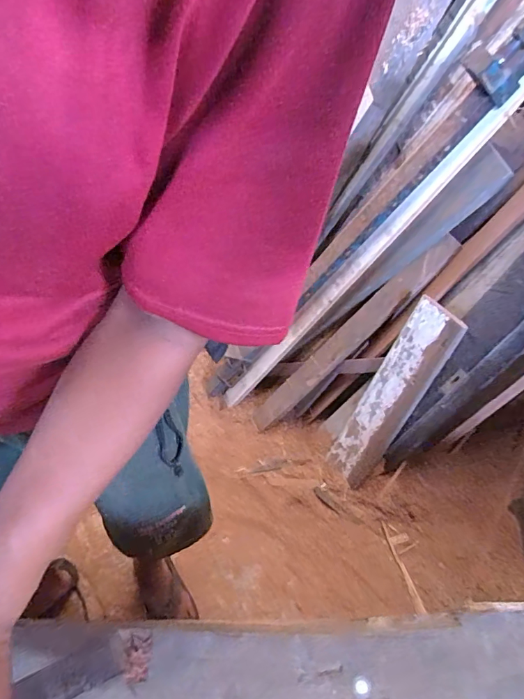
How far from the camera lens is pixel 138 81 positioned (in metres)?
0.151

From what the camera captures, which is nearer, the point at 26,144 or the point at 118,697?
the point at 26,144

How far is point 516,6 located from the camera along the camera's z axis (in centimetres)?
111.5

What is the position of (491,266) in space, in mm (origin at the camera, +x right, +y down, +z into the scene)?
(546, -198, 1066)

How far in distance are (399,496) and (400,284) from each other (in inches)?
24.63

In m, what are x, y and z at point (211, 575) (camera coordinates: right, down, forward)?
(-0.134, 0.600, 1.193)

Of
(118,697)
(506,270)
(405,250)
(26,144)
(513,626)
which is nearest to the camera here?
(26,144)

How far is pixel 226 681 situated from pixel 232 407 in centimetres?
116.4

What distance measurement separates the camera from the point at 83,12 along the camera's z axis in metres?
0.135

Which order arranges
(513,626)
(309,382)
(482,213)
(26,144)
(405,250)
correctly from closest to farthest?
(26,144) < (513,626) < (482,213) < (405,250) < (309,382)

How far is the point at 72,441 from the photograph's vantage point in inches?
11.69

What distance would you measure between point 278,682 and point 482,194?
1100mm

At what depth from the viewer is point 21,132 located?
155 millimetres

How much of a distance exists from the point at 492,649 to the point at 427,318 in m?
0.813

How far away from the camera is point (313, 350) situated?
1.387 meters

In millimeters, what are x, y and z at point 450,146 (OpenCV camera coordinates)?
(424, -457, 1009)

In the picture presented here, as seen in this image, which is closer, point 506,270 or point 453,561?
point 506,270

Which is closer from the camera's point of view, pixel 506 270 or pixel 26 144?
pixel 26 144

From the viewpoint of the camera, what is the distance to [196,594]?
1.150 meters

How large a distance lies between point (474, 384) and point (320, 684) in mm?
853

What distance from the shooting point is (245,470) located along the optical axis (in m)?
1.395

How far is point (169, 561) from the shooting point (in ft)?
3.870

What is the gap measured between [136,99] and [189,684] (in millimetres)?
411
